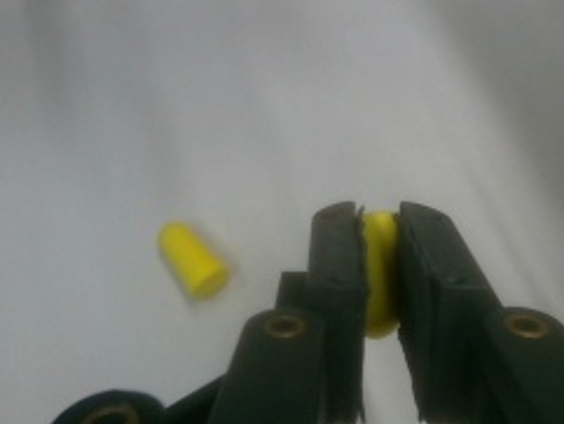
Question: depth of the point at x=239, y=319
I need it in centimeters. Leave out the unit.
Answer: 15

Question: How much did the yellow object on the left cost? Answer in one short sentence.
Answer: The photo doesn't show what it cost, so I can't tell.

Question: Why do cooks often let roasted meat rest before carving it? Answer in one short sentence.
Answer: Resting helps the meat keep more of its juices when it is cut.

Question: Is the point at x=101, y=204 less than 10 cm out from the lens? Yes or no?
Answer: No

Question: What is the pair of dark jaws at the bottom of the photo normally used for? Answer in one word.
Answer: Gripping

Question: Estimate how far from the lens the point at x=466, y=10 is. I need it in centimeters. Leave out the unit.
Answer: 19

Question: In terms of distance to the camera, which is greater: the point at x=99, y=282 or the spot at x=127, y=69?
Answer: spot at x=127, y=69

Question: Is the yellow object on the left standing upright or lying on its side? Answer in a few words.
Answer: Lying on its side

